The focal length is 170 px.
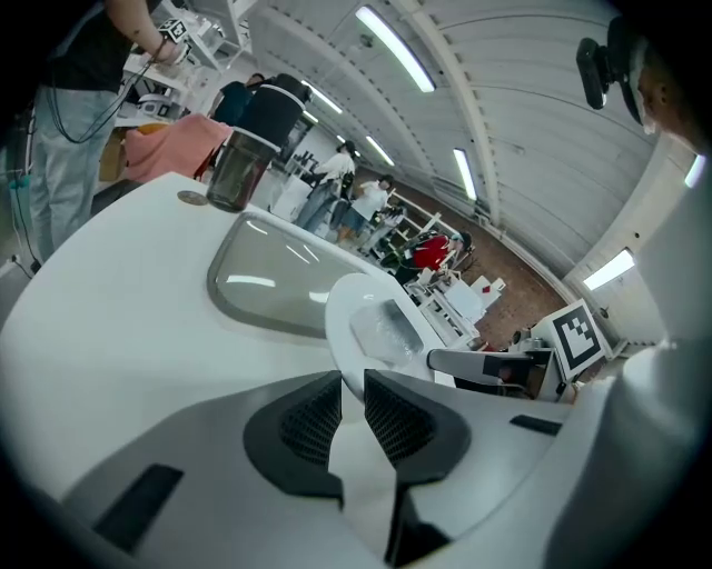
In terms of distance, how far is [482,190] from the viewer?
102.86 inches

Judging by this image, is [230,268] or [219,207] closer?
[230,268]

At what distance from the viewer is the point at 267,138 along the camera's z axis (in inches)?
7.86

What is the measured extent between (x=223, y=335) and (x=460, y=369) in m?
0.230

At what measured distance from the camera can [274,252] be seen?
25.8 cm

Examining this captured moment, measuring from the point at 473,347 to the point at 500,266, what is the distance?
5.981ft

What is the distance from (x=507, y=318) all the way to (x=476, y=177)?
2.831 meters

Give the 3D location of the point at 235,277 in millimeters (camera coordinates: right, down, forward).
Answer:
(-135, -9, 167)

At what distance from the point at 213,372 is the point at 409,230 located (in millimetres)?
4614

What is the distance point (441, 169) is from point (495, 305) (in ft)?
10.726

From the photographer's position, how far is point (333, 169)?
1941 mm

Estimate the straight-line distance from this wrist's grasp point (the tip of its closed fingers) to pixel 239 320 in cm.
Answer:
12.4

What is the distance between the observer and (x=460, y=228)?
11.860 ft

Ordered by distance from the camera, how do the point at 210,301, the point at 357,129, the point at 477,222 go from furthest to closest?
1. the point at 357,129
2. the point at 477,222
3. the point at 210,301

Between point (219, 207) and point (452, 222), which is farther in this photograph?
point (452, 222)

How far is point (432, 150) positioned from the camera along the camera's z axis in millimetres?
2862

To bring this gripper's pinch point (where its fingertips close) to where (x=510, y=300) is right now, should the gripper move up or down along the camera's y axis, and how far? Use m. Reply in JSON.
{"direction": "down", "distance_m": 0.257}

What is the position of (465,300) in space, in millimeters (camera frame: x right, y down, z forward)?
(1104, 152, 1495)

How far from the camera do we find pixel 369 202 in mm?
2598

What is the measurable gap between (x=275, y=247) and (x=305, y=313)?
14.3 centimetres

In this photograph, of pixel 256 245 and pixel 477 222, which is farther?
pixel 477 222

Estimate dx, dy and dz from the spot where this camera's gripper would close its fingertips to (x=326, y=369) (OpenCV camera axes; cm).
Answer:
(-3.8, 3.8, 6.0)

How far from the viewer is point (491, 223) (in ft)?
10.143

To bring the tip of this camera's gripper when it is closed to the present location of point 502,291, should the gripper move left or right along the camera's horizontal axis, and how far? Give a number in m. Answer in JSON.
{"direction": "right", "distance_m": 3.051}

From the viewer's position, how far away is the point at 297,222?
2206 millimetres

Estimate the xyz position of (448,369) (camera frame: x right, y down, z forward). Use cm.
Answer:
(10.1, 9.1, 15.6)

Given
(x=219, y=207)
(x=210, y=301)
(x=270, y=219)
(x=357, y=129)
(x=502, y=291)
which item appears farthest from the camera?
(x=357, y=129)
